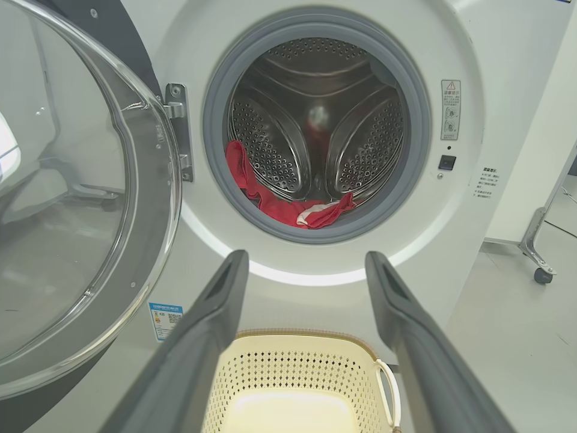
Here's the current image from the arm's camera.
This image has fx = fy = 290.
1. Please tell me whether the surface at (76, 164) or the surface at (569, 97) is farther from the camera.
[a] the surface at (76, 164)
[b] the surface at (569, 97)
[b]
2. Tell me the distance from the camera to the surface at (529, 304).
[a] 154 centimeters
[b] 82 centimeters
[b]
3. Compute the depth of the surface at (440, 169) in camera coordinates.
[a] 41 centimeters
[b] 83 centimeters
[a]
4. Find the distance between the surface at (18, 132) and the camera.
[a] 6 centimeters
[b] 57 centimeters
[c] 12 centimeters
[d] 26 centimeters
[d]
